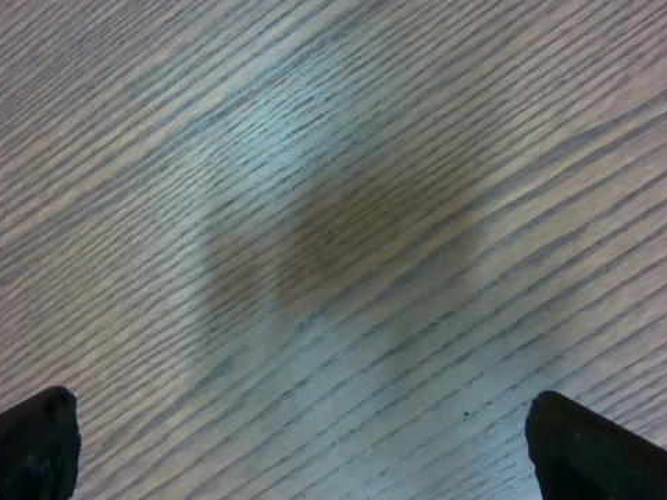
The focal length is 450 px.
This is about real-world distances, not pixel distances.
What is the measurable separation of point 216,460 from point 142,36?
18.2cm

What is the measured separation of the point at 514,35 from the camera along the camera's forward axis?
6.62 inches

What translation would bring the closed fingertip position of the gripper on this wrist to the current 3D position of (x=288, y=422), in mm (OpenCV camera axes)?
(-15, 41, 101)

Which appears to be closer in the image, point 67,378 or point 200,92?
point 200,92

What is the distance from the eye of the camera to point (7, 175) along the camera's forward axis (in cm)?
18.2

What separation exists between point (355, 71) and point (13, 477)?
158mm

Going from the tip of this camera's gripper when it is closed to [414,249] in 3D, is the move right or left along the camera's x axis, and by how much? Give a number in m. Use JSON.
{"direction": "right", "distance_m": 0.037}

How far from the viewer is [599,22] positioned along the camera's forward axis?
0.547 feet

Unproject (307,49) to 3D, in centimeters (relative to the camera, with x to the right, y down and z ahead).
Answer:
(-1.0, -7.7, 17.1)

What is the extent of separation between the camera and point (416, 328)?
18.7 centimetres

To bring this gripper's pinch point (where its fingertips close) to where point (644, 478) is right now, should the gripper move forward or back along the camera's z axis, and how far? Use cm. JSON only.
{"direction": "back", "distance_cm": 2.9}

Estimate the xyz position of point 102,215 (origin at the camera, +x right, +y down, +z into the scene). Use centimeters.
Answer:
(-9.7, -1.4, 18.4)

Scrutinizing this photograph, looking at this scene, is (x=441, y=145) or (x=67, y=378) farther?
(x=67, y=378)

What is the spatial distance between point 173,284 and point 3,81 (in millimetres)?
107

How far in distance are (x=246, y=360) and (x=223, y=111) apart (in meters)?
0.10

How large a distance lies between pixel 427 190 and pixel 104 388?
0.538 ft

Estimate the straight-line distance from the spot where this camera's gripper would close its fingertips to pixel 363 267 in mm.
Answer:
95

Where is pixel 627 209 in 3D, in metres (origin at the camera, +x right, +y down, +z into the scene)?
(0.113, -0.016, 0.177)

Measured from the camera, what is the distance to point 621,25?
6.56 inches

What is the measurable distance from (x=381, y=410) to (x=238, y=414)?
0.06 metres

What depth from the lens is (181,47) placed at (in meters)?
0.17

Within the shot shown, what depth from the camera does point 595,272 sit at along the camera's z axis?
0.18m

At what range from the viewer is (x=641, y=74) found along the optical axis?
16.9cm

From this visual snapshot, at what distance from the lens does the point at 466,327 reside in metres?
0.19
